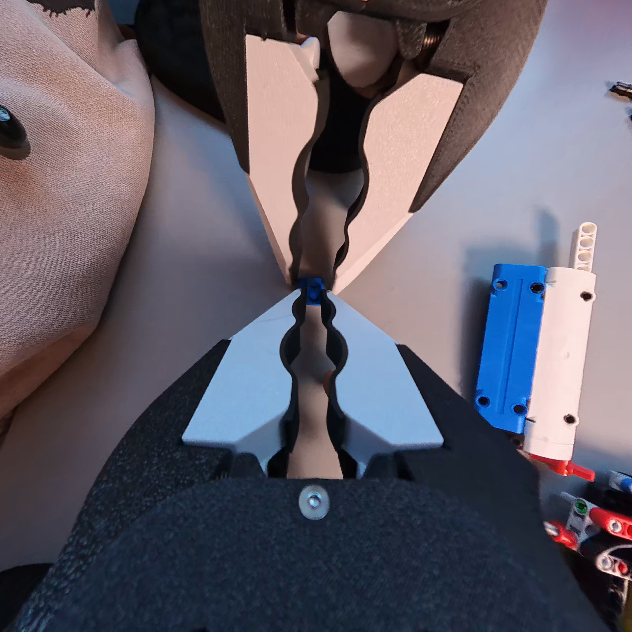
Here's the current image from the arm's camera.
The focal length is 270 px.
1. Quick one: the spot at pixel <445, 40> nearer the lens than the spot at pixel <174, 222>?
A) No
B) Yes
B)
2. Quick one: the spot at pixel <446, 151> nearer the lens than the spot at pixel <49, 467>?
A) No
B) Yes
B)
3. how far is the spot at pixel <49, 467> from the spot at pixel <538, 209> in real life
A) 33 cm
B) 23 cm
A)
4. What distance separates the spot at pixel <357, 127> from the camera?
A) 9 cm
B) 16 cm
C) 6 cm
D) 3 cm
B)
